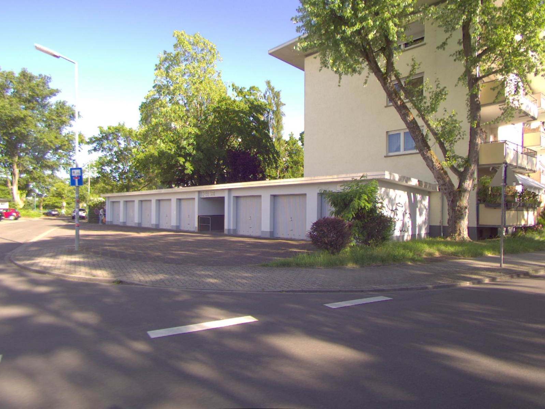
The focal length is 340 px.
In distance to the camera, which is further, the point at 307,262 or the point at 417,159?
the point at 417,159

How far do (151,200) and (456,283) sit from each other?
22523 mm

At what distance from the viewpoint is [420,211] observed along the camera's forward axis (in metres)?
17.2

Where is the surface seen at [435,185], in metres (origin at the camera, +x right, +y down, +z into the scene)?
(8.27, -0.92, 17.46)

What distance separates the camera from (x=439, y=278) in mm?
8083

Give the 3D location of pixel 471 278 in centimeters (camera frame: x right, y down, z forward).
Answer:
(479, 171, 826)

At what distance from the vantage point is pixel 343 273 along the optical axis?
809 centimetres

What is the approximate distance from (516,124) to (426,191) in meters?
14.4

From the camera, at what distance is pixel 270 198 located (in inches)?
687

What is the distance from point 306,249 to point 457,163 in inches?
370

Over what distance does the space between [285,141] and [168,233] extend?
126 feet

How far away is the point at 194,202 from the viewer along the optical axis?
21487 millimetres

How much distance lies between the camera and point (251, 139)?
108 ft

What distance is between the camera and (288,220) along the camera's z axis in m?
16.7

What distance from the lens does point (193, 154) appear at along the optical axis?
91.6ft

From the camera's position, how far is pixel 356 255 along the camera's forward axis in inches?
378

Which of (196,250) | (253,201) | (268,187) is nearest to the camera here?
(196,250)

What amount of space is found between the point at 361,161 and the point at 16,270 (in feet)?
57.6

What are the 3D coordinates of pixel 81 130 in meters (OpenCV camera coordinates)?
(-35.95, -13.43, 61.68)

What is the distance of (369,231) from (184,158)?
835 inches

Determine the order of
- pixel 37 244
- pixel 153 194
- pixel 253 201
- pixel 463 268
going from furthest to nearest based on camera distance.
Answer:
pixel 153 194 > pixel 253 201 > pixel 37 244 > pixel 463 268

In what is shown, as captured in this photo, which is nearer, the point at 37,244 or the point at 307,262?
the point at 307,262

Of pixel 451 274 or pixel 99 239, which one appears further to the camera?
pixel 99 239
